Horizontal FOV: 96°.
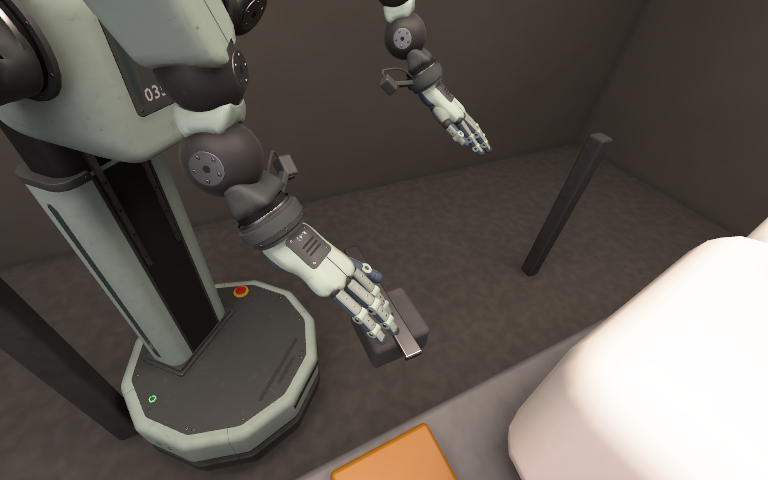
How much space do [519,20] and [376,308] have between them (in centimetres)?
200.9

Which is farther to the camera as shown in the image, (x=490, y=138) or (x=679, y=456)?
(x=490, y=138)

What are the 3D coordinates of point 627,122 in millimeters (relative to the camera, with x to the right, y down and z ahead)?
(1671, -807, 2377)

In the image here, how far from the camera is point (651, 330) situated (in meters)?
0.291

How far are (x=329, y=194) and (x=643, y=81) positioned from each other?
7.019 ft

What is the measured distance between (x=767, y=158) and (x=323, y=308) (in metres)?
2.405

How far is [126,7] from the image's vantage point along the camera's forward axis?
0.696 ft

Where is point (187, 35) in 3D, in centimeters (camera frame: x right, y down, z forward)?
(-12.9, -13.4, 22.7)

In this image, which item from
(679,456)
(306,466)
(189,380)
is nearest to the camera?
(679,456)

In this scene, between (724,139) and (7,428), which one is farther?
(724,139)

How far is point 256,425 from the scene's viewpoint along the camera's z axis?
34.05 inches

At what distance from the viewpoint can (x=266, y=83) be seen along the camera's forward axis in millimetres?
1443

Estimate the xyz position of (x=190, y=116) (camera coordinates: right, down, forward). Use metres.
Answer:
(-0.155, -0.099, 0.278)

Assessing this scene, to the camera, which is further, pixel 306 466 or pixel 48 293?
pixel 48 293

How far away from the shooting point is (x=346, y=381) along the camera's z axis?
3.963 feet

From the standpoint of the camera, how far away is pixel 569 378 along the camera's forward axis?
293 mm

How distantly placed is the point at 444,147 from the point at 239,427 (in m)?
1.803

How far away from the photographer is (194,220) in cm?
169.3

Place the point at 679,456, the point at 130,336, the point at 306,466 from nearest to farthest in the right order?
the point at 679,456 → the point at 306,466 → the point at 130,336

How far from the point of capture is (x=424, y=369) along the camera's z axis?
1263 millimetres

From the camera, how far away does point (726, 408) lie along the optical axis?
24.1cm

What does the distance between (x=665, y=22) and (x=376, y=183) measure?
77.20 inches

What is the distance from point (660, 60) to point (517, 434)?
267.9 centimetres
